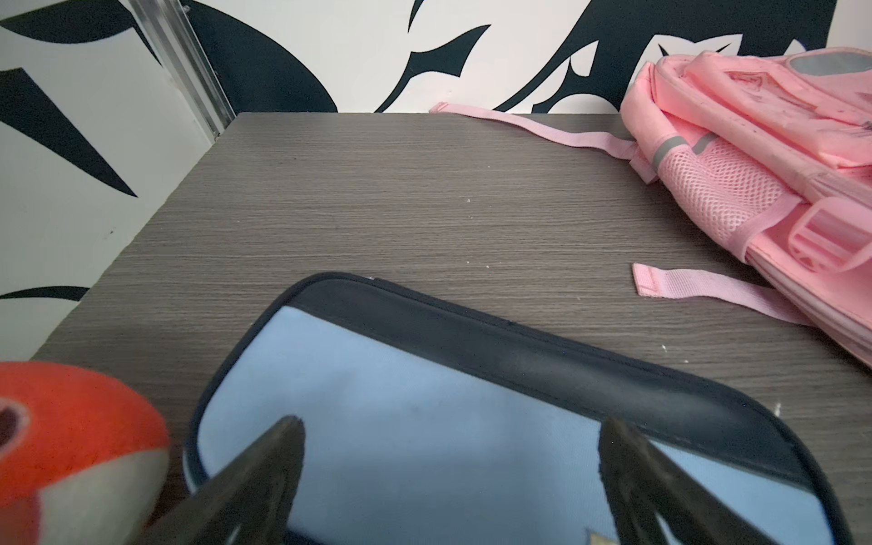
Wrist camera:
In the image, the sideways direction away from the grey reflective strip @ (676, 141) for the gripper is left.
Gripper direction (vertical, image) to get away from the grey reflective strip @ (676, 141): down.
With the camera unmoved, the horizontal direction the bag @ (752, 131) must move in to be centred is left.
